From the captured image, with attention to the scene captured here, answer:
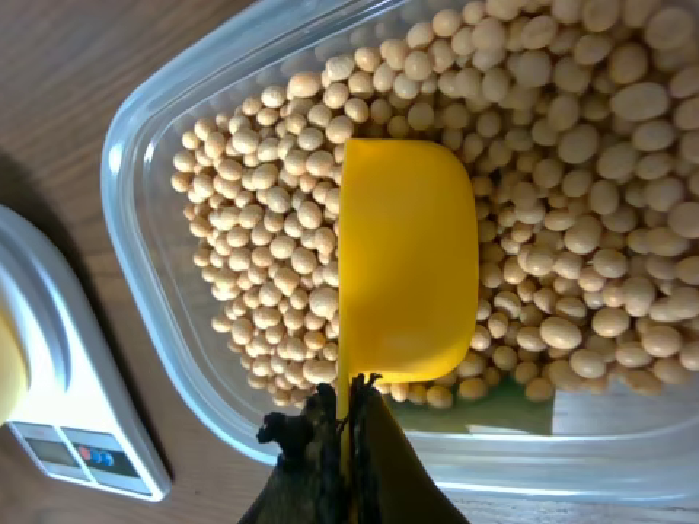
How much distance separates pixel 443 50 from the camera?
10.5cm

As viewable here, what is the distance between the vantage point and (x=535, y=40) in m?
0.094

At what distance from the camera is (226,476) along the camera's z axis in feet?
0.940

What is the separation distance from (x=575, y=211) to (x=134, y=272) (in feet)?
0.405

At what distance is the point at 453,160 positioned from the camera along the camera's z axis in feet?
0.352

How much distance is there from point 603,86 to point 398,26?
1.74 inches

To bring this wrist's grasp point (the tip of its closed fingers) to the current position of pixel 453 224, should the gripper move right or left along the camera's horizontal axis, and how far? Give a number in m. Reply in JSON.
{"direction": "right", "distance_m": 0.027}

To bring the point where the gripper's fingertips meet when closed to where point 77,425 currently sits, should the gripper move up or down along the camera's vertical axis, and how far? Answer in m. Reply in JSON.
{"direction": "down", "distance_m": 0.075}

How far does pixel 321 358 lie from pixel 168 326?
5.1 cm

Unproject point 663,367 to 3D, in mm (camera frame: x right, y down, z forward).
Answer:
(66, 22, 101)

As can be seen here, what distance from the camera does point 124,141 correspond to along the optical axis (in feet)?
0.423

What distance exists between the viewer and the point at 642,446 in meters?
0.097

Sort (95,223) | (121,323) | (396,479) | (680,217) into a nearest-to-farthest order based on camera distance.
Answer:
(396,479) < (680,217) < (95,223) < (121,323)

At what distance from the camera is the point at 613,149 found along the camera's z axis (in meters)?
0.096

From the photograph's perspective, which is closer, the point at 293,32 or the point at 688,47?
the point at 688,47

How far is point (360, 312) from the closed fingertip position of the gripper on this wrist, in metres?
0.026

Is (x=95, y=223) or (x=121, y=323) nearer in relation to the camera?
(x=95, y=223)

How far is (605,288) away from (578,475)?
0.133 feet

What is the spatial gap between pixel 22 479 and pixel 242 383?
0.444 m

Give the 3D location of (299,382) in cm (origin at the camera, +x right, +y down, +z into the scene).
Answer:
(-1.6, 3.7, 14.5)

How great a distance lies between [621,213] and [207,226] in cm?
11.3

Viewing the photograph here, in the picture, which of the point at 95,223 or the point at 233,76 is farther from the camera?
the point at 95,223

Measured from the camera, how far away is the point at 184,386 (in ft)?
0.489

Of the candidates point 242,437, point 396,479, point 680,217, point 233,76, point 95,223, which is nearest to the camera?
point 396,479

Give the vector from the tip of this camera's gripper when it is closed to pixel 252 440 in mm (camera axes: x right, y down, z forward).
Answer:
(-26, 20, 49)

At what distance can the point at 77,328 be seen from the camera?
0.270 meters

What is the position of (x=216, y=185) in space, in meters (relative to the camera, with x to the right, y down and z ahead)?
(-0.041, -0.023, 0.142)
